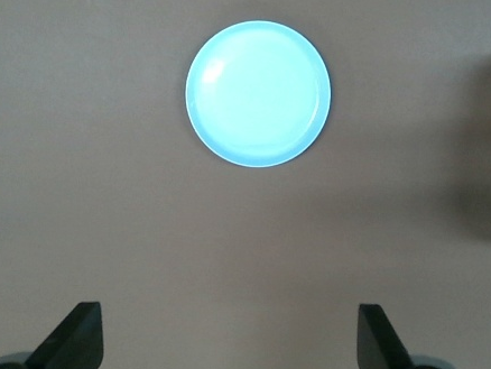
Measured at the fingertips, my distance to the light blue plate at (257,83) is 0.437m.
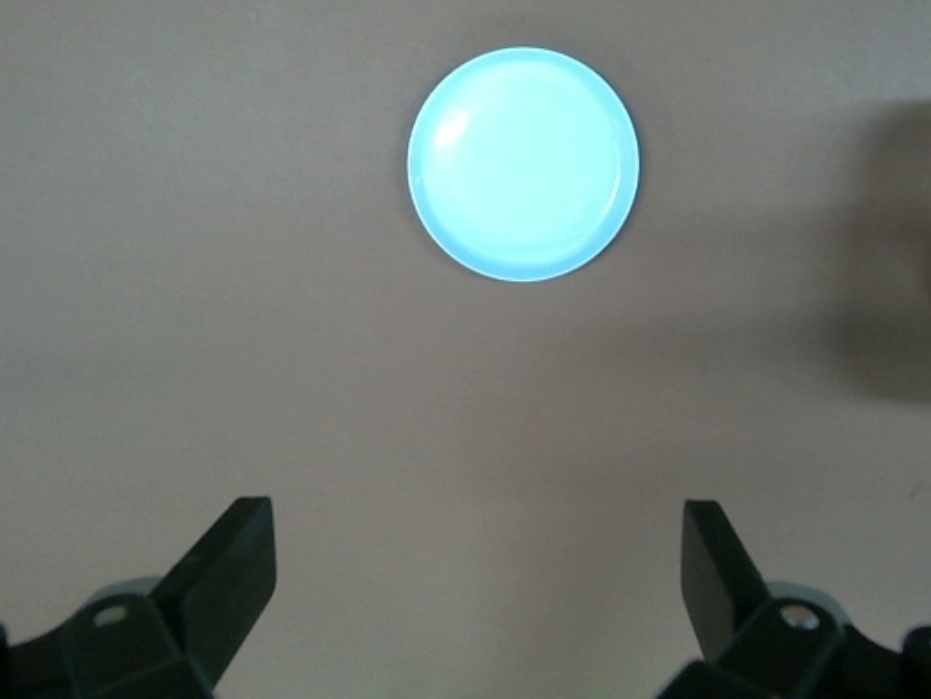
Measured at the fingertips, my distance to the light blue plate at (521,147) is 0.437m.
